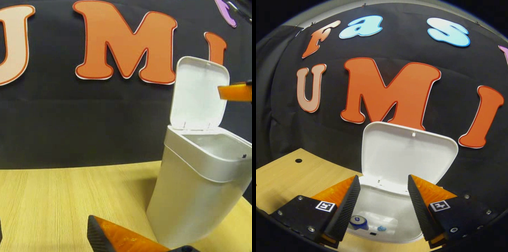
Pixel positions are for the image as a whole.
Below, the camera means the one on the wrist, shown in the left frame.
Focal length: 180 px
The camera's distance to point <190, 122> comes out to 47 centimeters.
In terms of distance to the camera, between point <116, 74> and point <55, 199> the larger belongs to point <116, 74>.
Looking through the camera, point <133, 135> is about 68 centimeters away.
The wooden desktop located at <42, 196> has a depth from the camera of 48 centimeters.
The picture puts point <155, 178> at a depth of 71 centimeters.
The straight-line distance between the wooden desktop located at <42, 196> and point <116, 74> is 50 centimeters.
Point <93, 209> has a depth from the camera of 49 centimeters.
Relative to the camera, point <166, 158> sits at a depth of 43 centimeters.
